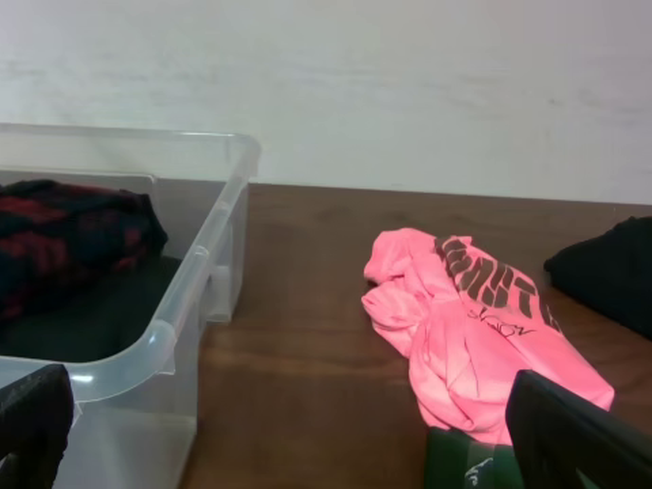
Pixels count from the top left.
Is the distance from the camera to point <492, 349> greater than the distance to point <102, 416>? Format: JSON -> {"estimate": true}
please estimate depth for point <291, 371>
In cm, please. Format: JSON -> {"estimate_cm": 32.6}
How far apart are point <492, 349> and point <102, 416> in real space, point to point? In cm, please. Format: JSON -> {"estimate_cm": 23.7}
